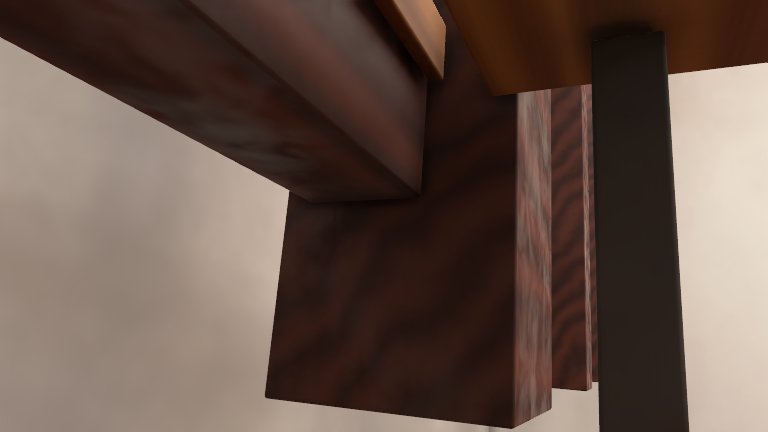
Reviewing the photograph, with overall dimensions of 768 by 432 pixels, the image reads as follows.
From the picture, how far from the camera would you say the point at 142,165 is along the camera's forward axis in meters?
0.539

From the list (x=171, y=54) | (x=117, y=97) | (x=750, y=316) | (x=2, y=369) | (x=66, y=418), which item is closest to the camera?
(x=171, y=54)

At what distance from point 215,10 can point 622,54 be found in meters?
0.170

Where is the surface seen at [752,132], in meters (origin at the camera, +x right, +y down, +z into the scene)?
(1.176, -0.266, 1.728)

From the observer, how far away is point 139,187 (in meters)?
0.535

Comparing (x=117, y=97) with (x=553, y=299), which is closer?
(x=117, y=97)

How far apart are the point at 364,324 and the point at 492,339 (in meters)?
0.079

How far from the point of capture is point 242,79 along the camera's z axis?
20.4 centimetres

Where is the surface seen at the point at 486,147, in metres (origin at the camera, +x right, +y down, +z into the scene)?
(0.063, -0.042, 0.331)

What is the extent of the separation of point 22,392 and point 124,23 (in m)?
0.380

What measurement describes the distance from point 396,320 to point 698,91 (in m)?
1.893

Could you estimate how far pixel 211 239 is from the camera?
62.6 centimetres

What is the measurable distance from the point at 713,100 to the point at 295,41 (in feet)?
6.468

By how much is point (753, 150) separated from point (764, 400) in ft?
2.486

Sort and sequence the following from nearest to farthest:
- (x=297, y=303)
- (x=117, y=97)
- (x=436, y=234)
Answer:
(x=117, y=97)
(x=436, y=234)
(x=297, y=303)

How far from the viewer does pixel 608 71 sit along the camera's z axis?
0.236 metres

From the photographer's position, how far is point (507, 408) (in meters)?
0.288

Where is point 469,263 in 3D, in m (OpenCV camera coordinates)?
(0.050, 0.028, 0.317)

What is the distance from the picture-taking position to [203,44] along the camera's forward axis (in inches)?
7.15

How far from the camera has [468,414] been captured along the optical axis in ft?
0.969

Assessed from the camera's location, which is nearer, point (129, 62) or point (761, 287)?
point (129, 62)

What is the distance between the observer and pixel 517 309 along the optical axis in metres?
0.304

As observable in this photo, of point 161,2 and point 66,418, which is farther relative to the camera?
point 66,418
